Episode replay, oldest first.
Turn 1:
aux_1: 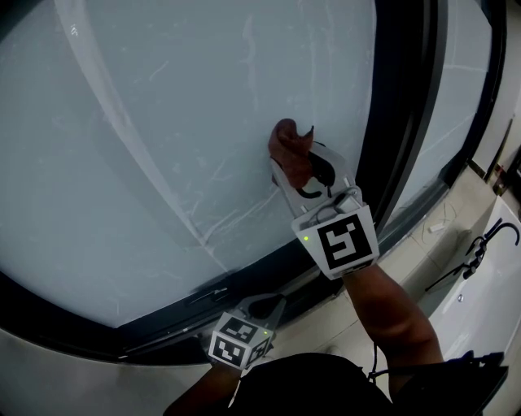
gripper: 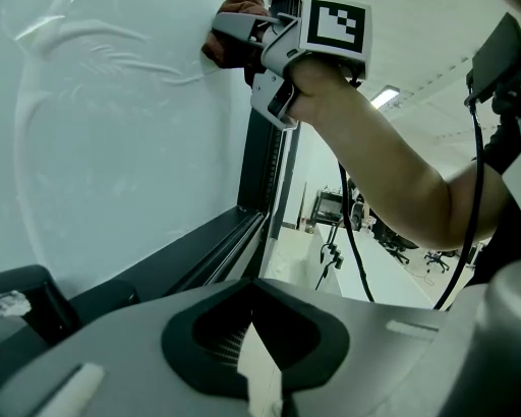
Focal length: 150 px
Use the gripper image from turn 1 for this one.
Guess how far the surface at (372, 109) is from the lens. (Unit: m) 0.129 m.
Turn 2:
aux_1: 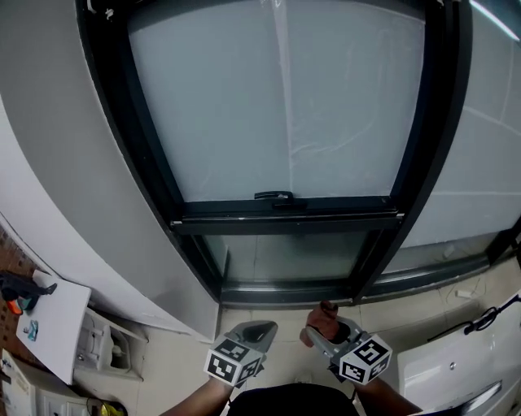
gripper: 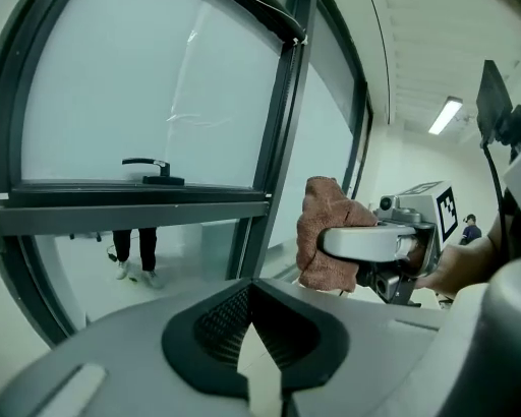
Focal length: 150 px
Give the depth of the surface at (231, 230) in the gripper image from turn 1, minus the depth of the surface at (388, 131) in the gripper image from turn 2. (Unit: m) -2.217 m.
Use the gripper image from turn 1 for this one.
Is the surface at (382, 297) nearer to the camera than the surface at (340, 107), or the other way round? The surface at (340, 107).
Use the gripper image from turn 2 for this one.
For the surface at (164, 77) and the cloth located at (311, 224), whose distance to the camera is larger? The surface at (164, 77).
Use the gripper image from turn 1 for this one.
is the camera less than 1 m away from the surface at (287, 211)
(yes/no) No.
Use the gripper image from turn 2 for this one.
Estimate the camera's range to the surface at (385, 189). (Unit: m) 2.652 m.
